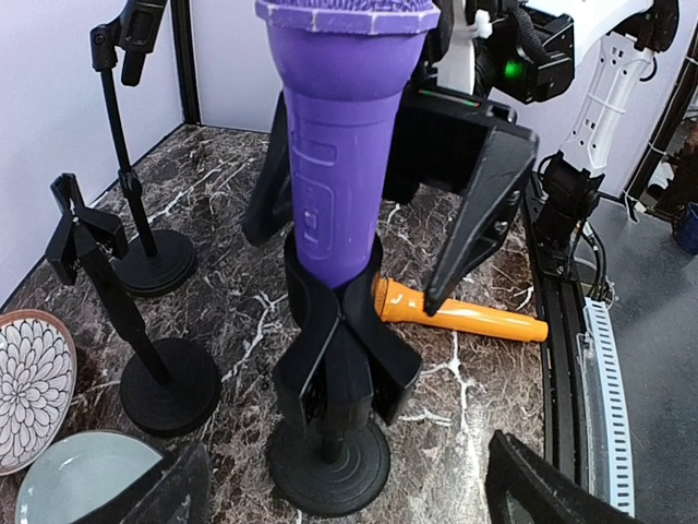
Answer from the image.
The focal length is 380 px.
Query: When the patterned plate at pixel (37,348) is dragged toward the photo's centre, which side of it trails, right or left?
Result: Left
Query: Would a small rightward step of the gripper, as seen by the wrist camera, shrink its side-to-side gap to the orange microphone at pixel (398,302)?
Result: Yes
